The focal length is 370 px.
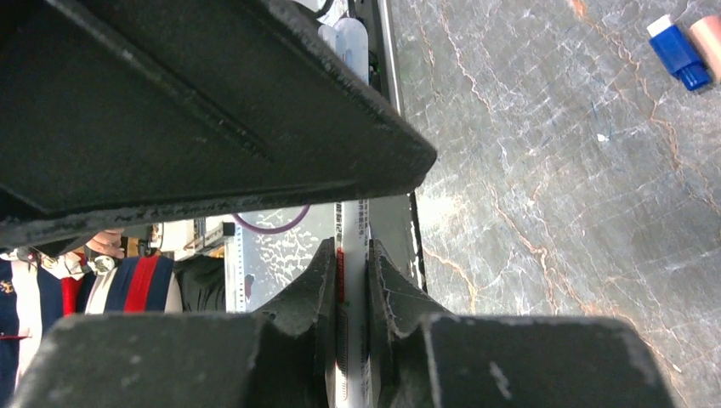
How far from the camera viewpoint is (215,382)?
0.031m

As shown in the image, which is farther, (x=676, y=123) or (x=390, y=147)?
(x=676, y=123)

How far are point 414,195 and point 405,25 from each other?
0.171 m

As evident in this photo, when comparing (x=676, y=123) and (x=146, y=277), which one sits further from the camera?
(x=146, y=277)

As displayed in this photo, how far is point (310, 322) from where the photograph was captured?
0.226 ft

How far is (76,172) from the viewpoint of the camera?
2.49 inches

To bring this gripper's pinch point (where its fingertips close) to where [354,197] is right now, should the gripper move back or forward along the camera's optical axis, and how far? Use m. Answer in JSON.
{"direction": "back", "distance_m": 0.069}

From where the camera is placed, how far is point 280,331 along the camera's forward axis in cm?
4.1

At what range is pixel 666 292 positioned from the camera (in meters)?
0.193

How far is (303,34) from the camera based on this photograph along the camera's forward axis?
68 mm

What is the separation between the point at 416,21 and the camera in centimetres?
35.3

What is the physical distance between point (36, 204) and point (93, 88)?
0.022 meters

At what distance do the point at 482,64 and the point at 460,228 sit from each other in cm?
13.2

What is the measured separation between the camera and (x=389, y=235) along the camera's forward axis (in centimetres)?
37.2

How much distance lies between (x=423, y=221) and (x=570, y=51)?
0.559ft

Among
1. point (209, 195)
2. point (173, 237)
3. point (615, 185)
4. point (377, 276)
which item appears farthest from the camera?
point (173, 237)

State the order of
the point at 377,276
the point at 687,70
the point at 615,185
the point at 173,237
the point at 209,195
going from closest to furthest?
the point at 209,195, the point at 377,276, the point at 687,70, the point at 615,185, the point at 173,237

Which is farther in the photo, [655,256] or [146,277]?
[146,277]

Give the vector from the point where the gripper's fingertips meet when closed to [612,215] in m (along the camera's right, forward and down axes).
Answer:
(0.151, 0.065, -0.011)

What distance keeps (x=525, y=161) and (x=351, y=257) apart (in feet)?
0.633

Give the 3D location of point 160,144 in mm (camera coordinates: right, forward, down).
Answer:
(-36, 67, -11)

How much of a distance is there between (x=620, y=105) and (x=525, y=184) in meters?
0.072

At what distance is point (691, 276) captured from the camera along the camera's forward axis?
0.607ft

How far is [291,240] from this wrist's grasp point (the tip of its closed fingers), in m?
0.408

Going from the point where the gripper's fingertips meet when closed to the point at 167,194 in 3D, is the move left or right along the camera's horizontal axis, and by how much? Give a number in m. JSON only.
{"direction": "left", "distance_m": 0.035}

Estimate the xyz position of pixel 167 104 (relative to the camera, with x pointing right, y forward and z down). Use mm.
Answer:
(-34, 65, -18)

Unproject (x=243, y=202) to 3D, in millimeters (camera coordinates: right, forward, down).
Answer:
(-23, 73, -1)
